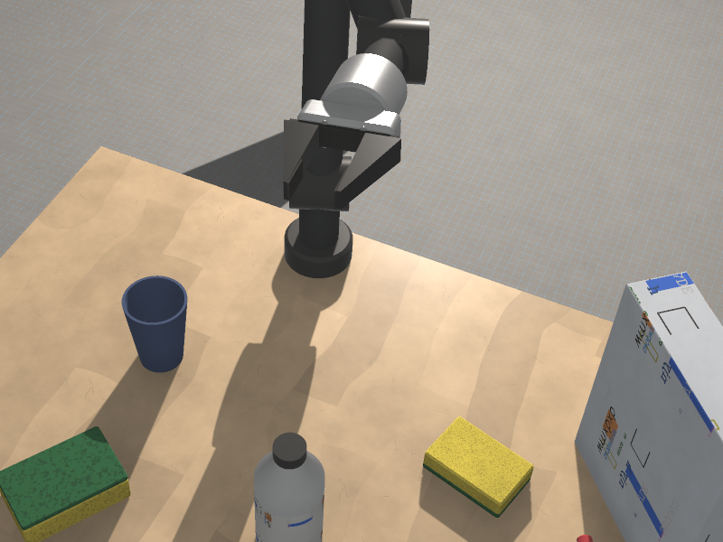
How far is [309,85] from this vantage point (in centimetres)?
121.9

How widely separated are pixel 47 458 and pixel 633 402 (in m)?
0.566

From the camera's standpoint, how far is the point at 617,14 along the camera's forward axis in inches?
119.73

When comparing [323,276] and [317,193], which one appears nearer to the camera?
[317,193]

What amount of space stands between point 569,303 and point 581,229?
219mm

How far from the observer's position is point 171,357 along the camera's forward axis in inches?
48.87

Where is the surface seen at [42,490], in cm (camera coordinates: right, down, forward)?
(-30.6, 21.1, 111.1)

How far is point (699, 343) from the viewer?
3.266 ft

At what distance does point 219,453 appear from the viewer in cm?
119.3

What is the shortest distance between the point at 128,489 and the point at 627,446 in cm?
48.5

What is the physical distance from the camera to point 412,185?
100.92 inches

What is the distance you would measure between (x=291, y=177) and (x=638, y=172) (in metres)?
1.846

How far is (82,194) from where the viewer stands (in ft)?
4.714

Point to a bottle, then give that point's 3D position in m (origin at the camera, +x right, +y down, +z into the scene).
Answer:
(289, 493), at (-0.063, 0.196, 1.023)

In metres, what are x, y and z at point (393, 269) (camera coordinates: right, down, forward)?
(0.038, -0.002, 1.378)

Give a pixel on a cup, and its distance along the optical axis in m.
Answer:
(156, 306), 1.253 m

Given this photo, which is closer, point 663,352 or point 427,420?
point 663,352

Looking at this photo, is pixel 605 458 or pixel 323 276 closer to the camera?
pixel 605 458

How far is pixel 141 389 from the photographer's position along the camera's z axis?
4.075 ft
